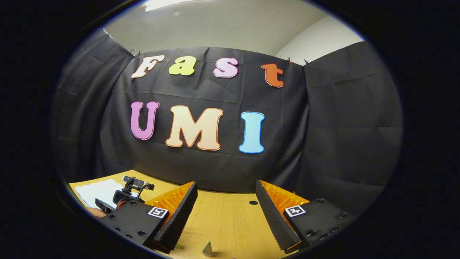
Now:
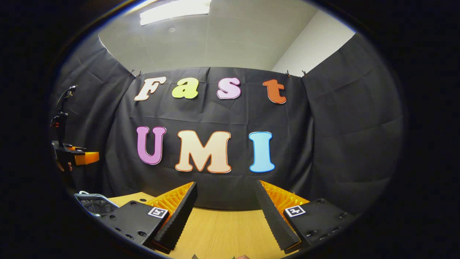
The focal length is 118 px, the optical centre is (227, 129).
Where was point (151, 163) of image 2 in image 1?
[143, 138]
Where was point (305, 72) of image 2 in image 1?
[307, 62]
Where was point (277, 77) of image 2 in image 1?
[277, 62]
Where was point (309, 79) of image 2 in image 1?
[311, 69]
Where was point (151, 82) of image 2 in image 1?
[150, 60]
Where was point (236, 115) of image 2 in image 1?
[231, 93]
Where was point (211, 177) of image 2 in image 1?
[200, 153]
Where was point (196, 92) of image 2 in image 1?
[193, 70]
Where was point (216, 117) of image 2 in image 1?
[210, 94]
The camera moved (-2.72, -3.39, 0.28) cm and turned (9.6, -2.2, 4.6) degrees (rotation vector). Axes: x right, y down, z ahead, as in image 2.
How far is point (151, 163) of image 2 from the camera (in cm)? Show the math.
Same point in image 1: (143, 138)
Lens distortion: too large to triangulate
Depth by eye ≈ 67.3 cm
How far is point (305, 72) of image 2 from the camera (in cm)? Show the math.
Same point in image 1: (307, 62)
Lens distortion: too large to triangulate
Depth by eye ≈ 94.4 cm
